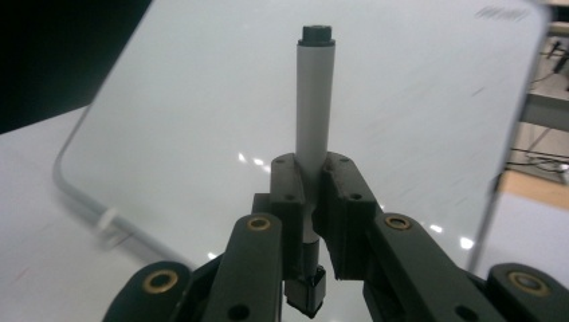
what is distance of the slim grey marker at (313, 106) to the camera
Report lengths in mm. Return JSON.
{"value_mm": 87}
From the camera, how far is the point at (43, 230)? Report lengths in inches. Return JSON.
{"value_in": 11.7}
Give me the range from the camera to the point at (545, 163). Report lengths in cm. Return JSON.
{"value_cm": 162.4}
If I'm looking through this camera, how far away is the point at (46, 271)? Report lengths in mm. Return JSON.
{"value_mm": 259}
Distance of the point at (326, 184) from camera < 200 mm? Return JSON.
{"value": true}
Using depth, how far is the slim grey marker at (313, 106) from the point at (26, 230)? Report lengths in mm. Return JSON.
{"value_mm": 354}
